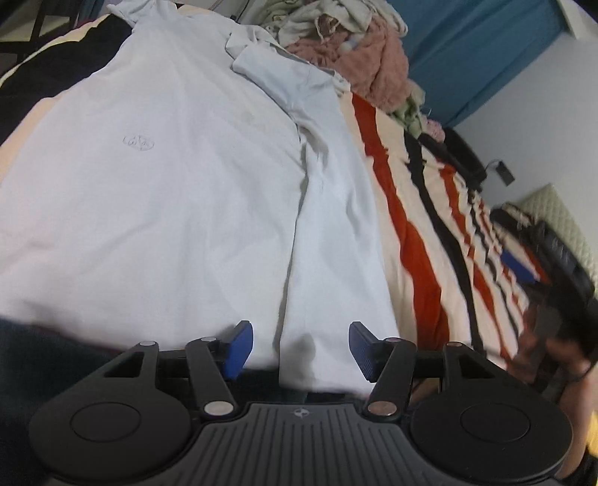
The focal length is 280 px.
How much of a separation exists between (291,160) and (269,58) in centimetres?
31.1

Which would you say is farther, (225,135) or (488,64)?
(488,64)

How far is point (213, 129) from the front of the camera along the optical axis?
0.265 meters

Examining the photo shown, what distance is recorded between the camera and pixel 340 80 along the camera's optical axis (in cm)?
55.6

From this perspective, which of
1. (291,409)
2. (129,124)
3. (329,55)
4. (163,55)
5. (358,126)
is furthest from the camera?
(329,55)

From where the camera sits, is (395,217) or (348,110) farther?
(348,110)

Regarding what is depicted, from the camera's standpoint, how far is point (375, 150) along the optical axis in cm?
54.6

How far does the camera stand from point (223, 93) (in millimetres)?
299

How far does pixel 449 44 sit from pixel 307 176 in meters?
1.955

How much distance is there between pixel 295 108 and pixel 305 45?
3.113 ft

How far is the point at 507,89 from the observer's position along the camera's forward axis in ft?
4.668

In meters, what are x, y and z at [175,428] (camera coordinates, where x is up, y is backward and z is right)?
(-0.037, -0.048, -0.029)

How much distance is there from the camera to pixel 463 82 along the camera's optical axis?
150.5 cm

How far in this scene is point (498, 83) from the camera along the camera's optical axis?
4.726 ft

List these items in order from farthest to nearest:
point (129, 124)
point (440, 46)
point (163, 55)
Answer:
point (440, 46) > point (163, 55) > point (129, 124)

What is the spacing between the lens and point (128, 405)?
0.052m

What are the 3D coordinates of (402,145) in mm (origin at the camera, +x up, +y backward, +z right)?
(320, -691, 275)

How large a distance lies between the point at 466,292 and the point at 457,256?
9.1 cm

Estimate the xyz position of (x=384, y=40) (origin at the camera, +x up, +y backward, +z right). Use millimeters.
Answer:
(993, -916, 365)

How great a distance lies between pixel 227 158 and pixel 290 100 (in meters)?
0.215

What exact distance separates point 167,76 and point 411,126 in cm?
141.0

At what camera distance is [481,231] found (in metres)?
0.863

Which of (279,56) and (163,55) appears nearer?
(163,55)
